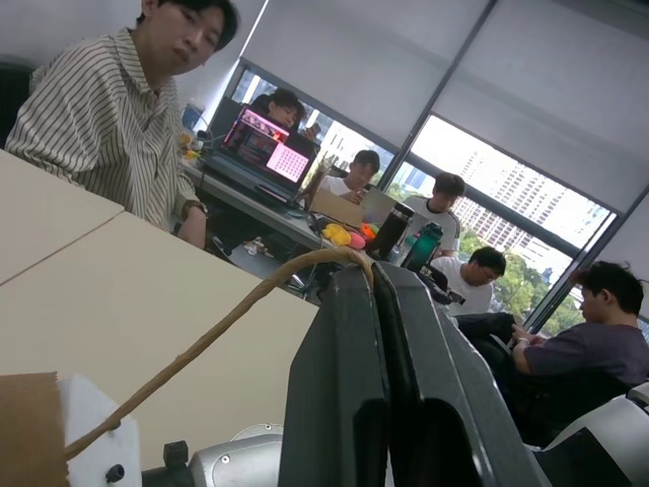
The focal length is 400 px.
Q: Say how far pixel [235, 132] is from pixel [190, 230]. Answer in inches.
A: ~18.4 in
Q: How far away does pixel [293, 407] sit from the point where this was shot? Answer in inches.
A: ~2.7 in
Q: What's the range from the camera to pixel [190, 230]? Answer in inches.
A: ~39.5 in
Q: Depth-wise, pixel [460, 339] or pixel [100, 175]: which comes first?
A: pixel [460, 339]
